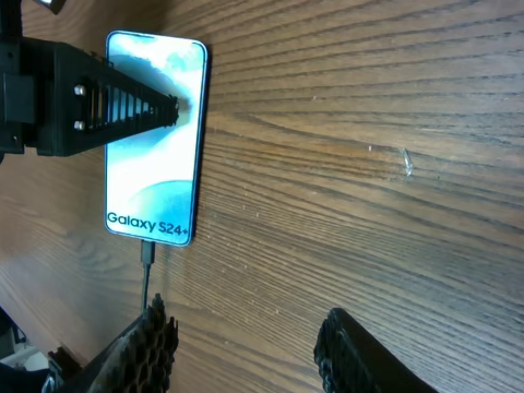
<question>How far forward must the end effector still travel before its fingertips draw even with the phone near (153, 158)?</question>
<answer>19.3 cm forward.</answer>
<question>how much do we shift the wrist sideways to center the fingers on the phone near (153, 158)</question>
<answer>Maybe 8.2 cm to the left.</answer>
